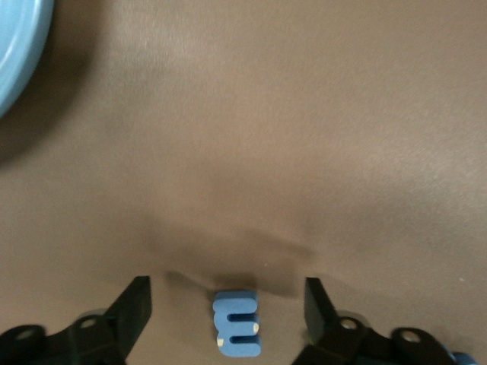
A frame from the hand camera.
What's the spacing between the jaw tips and the blue plate at pixel (24, 18)? Round it. Answer: That's about 16 cm.
